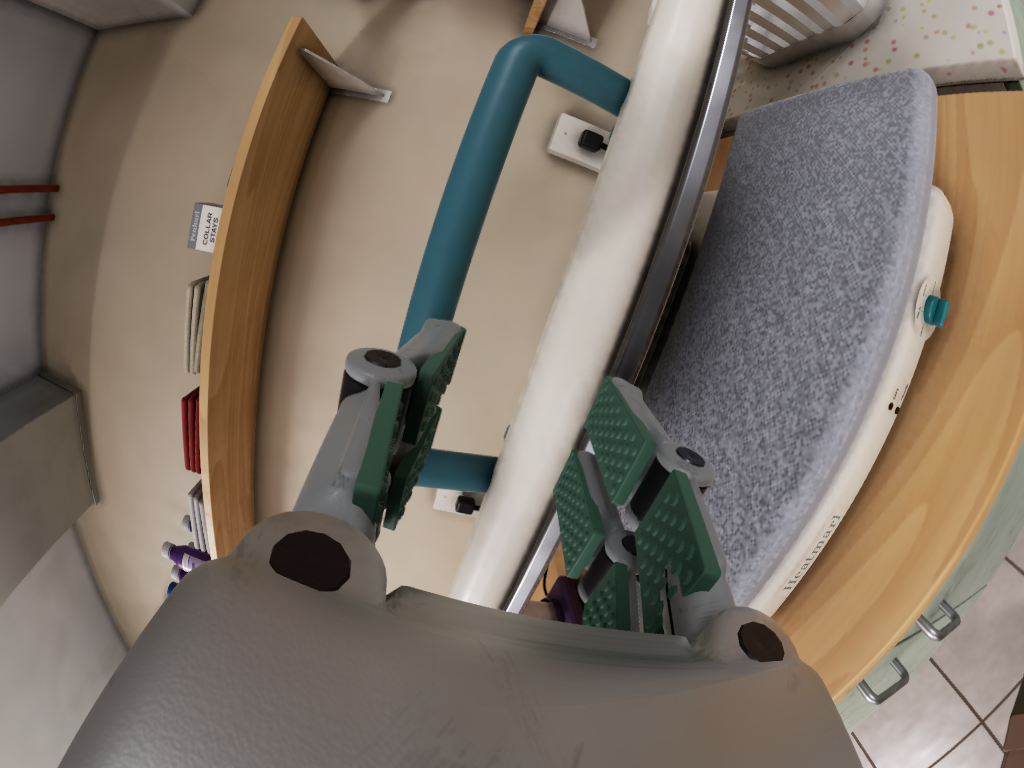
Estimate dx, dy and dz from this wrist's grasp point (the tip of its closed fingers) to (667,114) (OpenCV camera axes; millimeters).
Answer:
(70, -138, 21)

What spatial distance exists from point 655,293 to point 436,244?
0.098 m

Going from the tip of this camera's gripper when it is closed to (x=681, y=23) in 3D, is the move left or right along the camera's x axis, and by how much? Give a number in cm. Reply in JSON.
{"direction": "right", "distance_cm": 8.2}

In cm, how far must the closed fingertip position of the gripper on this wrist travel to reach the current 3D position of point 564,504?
3.0

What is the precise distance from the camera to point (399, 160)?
59.7 centimetres

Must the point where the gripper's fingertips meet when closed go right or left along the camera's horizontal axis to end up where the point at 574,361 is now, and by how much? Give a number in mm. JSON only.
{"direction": "right", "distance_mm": 28}

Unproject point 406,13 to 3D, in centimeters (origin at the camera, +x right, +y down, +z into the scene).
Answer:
(-18.4, -64.7, 49.7)

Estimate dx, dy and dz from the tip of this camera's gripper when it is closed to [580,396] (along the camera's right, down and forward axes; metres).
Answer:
(0.032, -0.012, 0.061)

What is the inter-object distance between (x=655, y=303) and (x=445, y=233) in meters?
0.096

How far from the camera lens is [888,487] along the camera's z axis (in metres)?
0.220

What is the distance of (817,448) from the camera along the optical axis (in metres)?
0.222

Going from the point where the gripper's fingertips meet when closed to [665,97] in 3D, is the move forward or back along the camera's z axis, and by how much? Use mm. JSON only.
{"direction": "forward", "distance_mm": 18}

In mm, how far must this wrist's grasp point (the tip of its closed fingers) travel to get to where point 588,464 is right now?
30

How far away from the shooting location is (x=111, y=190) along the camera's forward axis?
0.497m

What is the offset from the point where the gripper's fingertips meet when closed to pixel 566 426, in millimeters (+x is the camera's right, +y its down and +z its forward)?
(26, 3, 65)

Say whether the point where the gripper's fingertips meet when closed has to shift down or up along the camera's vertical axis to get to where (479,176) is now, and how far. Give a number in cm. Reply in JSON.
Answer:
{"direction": "up", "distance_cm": 10.5}

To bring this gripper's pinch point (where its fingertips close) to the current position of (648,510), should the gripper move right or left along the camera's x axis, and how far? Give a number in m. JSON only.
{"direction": "right", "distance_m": 0.032}

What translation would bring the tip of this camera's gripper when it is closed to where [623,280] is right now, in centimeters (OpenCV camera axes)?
(4.9, -6.3, 4.5)

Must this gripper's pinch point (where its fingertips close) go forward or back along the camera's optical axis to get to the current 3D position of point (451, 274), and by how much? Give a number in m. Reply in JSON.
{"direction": "forward", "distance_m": 0.044}

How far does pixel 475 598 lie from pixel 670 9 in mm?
347
